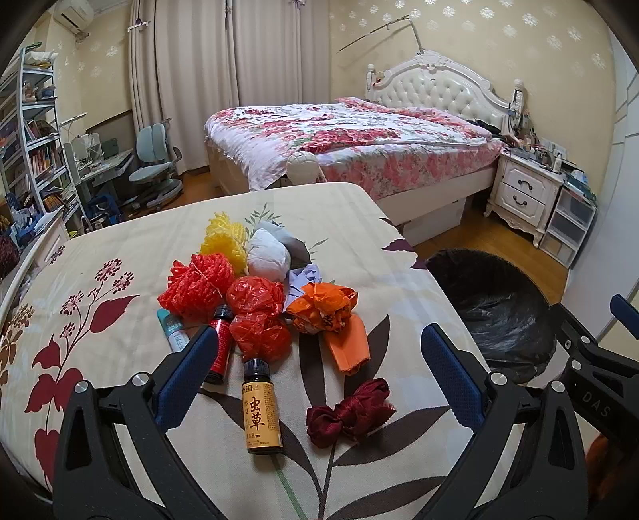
Measured point to point, the surface at 198,319 and the surface at 243,267 are 7.7 cm apart.
Seen from the camera, the surface at 243,267 lies further off than the surface at 354,339 by about 7.9 cm.
The segment joining the surface at 159,179 and the surface at 274,384 has a length of 258.9 cm.
The surface at 354,339 and the surface at 255,332 sit about 7.6 cm from each other.
Of the two, the surface at 255,332 and the surface at 156,172, the farther is the surface at 156,172.
The depth at the surface at 159,179 is 201.4 cm.
The surface at 198,319 sits 21.2 cm from the camera.
From the viewpoint of this photo, the surface at 274,384 is 17.1 cm away.
